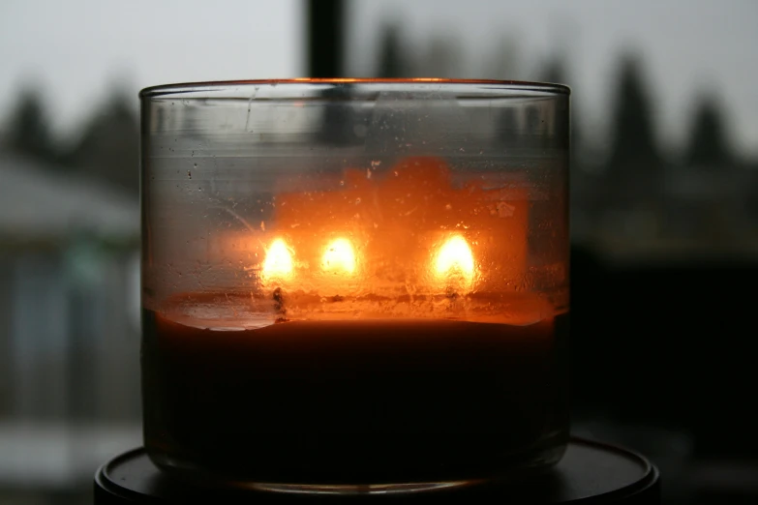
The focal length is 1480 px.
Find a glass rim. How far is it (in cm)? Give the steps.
Pixel: (348, 80)
Opposite edges: (139, 92), (566, 86)
Apparent size = √((566 - 139)² + (92 - 86)²) = 427 px
Actual size ≈ 10.4 cm
Distance from the camera = focal length · actual size / apparent size = 1480 · 10.4 / 427 = 36.0 cm
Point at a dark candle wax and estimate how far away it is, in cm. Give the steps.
Pixel: (354, 400)
Opposite edges: (145, 400), (563, 397)
Apparent size = √((563 - 145)² + (400 - 397)²) = 418 px
Actual size ≈ 9.7 cm
Distance from the camera = focal length · actual size / apparent size = 1480 · 9.7 / 418 = 34.3 cm
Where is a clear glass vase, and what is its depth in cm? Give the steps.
Pixel: (355, 282)
Opposite edges: (143, 297), (567, 265)
Apparent size = √((567 - 143)² + (297 - 265)²) = 425 px
Actual size ≈ 10.0 cm
Distance from the camera = focal length · actual size / apparent size = 1480 · 10.0 / 425 = 34.8 cm
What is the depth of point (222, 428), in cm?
34.8
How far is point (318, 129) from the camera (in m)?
0.346
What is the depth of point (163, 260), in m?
0.371
